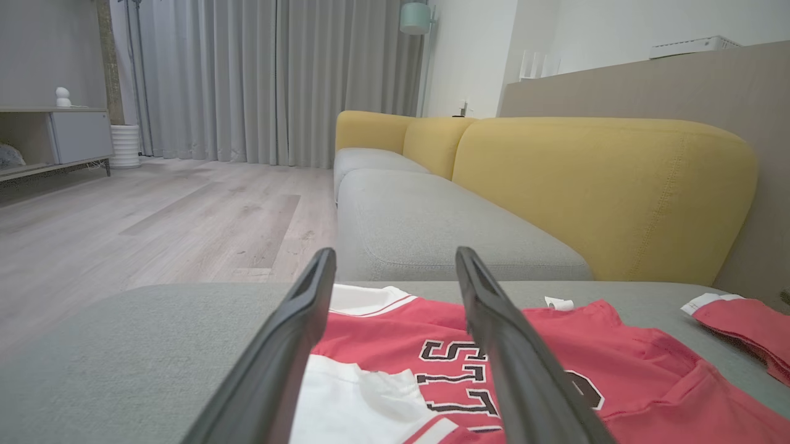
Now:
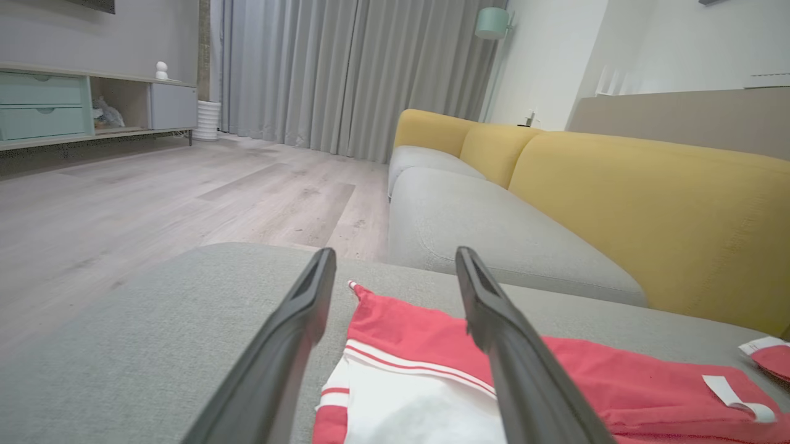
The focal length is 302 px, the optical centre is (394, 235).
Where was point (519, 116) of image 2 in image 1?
[454, 108]
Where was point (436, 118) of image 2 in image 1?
[374, 117]
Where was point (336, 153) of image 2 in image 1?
[276, 163]
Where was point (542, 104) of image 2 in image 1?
[473, 94]
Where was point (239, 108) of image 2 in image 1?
[162, 129]
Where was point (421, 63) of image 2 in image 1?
[351, 64]
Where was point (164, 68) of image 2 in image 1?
[65, 94]
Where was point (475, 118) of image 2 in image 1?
[412, 114]
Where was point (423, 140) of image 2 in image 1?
[363, 140]
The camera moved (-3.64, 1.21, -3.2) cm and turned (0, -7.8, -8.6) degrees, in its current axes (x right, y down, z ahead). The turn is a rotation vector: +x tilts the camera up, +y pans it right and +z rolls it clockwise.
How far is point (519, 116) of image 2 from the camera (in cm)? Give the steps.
In image 1: (454, 108)
Lens distortion: small
Without the rotation = (454, 108) rotated by (0, 7.8, 8.6) degrees = (518, 117)
Disparity in x = 518 - 519 = -1 px, too small to triangulate
Estimated depth ≈ 239.0 cm
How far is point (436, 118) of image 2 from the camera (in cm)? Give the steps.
In image 1: (374, 117)
Lens distortion: small
Without the rotation = (374, 117) rotated by (0, 7.8, 8.6) degrees = (433, 118)
Disparity in x = 433 - 436 = -3 px, too small to triangulate
Estimated depth ≈ 268.9 cm
